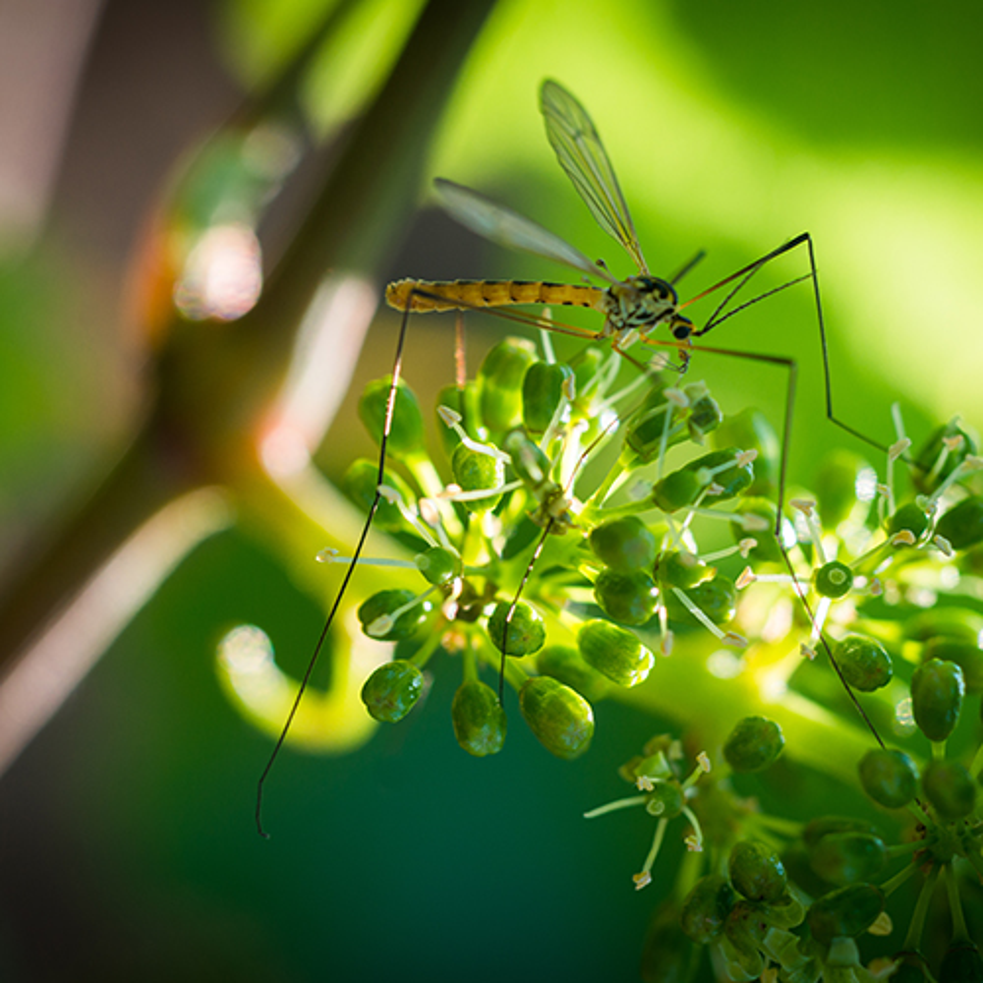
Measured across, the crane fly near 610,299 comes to 3 cm.
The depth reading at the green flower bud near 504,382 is 6 cm.
